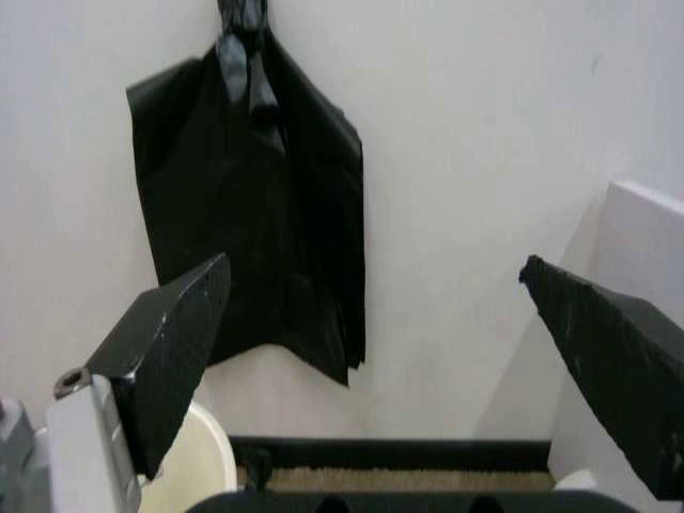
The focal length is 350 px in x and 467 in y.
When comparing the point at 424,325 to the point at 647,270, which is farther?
the point at 424,325

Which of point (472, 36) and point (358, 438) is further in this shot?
point (358, 438)

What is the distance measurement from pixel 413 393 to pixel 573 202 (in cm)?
33.6

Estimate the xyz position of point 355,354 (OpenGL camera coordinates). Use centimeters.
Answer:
(2.9, -11.0, -53.6)

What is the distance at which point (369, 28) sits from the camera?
0.445 m

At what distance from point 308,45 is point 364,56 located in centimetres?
7.5

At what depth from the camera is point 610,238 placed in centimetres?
48.0

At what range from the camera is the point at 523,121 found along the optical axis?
46.9 cm

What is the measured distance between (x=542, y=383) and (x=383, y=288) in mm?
309

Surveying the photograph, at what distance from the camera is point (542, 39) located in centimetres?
44.0

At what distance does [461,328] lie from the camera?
56.4 centimetres

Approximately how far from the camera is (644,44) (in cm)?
43.6

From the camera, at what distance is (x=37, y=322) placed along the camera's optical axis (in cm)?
59.3

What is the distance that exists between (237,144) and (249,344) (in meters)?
0.242

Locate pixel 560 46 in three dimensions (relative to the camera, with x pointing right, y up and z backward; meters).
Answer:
(0.290, 0.206, -0.441)

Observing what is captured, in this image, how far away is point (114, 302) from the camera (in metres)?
0.576

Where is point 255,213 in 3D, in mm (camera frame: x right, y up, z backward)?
(-112, 48, -482)

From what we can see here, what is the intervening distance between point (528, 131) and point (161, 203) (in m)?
0.510

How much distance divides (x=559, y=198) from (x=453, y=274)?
16.9cm

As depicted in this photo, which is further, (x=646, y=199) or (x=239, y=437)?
(x=239, y=437)

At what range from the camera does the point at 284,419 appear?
0.634m
